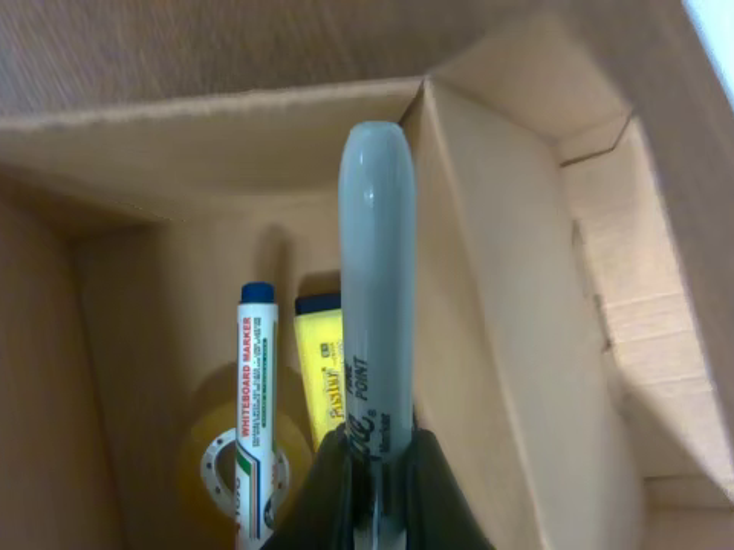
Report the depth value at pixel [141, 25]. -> ~23.4cm
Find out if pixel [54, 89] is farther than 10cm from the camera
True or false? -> True
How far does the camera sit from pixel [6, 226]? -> ~17.0cm
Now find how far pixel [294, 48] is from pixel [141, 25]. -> ~7.1cm
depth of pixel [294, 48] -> ~24.9cm
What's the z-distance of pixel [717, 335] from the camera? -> ~28.1cm
